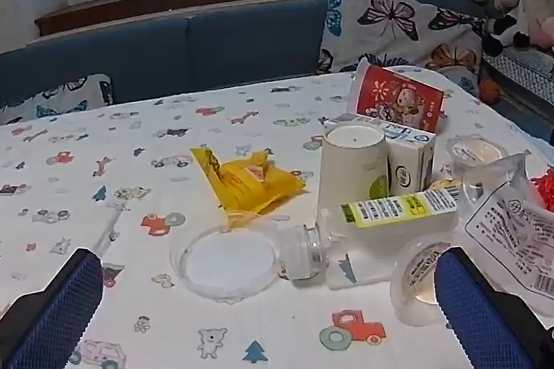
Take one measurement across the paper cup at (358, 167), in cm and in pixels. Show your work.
True span ≈ 5.5 cm
Endpoints: (321, 167), (387, 167)
Span in pixels = 387 − 321 = 66 px
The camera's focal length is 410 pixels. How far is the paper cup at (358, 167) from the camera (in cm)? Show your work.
Depth = focal length × true span ÷ span in pixels = 410 × 5.5 ÷ 66 = 34.2 cm
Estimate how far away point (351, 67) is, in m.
1.328
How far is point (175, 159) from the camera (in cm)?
51.1
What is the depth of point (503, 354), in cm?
6.7
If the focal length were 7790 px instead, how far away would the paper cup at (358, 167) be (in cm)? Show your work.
Depth = focal length × true span ÷ span in pixels = 7790 × 5.5 ÷ 66 = 649.2 cm
